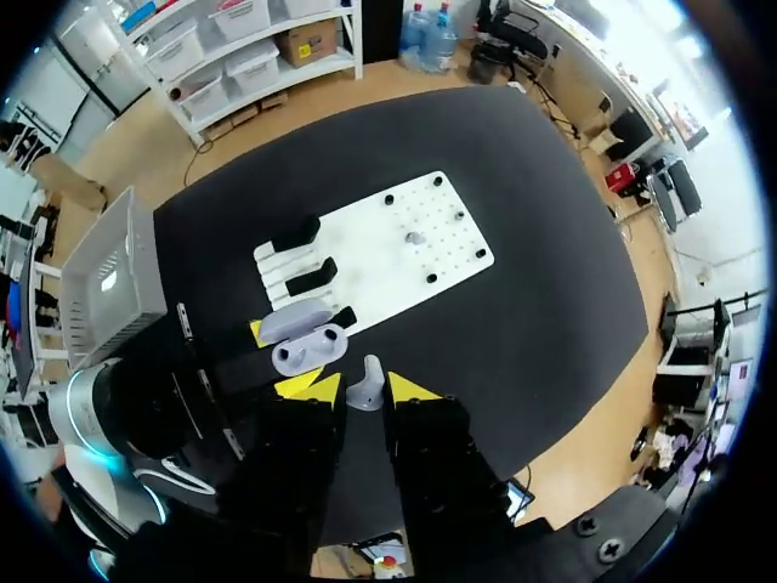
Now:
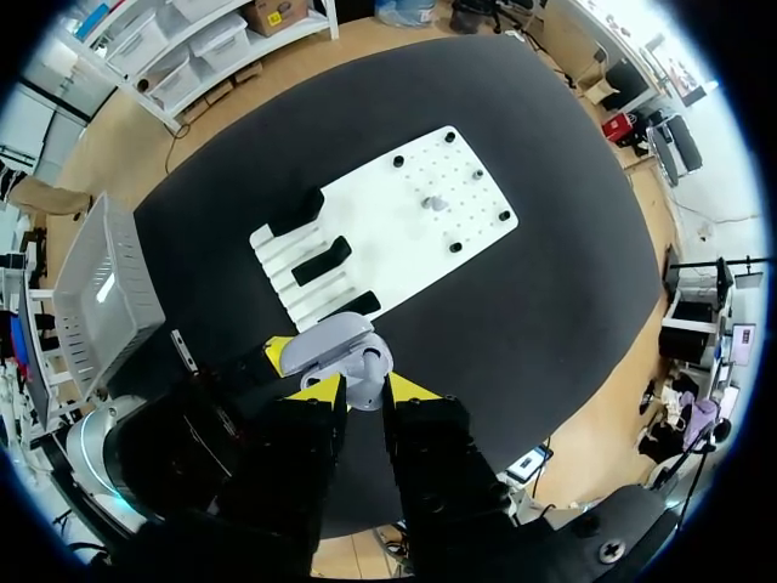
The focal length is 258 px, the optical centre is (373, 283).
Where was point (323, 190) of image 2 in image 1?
[321, 218]
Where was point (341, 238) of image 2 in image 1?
[330, 259]
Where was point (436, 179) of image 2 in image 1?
[421, 217]
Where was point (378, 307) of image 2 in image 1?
[354, 321]
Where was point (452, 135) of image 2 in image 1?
[439, 179]
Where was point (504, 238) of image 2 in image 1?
[479, 274]
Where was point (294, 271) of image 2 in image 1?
[287, 283]
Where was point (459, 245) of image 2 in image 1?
[435, 277]
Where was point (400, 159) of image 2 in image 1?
[390, 198]
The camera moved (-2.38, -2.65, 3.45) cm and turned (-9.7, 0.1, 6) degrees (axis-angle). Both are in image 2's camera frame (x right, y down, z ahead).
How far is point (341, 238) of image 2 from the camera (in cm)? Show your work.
In image 1: (330, 259)
Lens distortion: small
With the camera's turn undone = (330, 259) rotated by (9.7, -0.1, -6) degrees = (324, 219)
Disparity in y = 219 - 238 = -19 px
Pixels from centre = 219 - 283 = -64 px
Depth = (focal length · move down - pixels from centre · move ahead) / disparity = (258 · (-2.65) - (-64) · 3.45) / (-19) = (-683.7 - (-220.8)) / (-19) = -462.9 / (-19) = 24.4 cm
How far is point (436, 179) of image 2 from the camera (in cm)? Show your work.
In image 1: (421, 217)
Lens distortion: too large to triangulate
Estimated depth ≈ 28.1 cm
